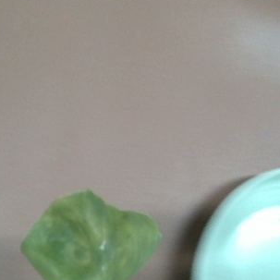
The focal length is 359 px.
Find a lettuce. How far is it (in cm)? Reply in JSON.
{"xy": [90, 249], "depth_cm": 13.8}
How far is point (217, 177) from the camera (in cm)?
30.8
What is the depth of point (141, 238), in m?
0.149
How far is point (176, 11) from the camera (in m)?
0.326
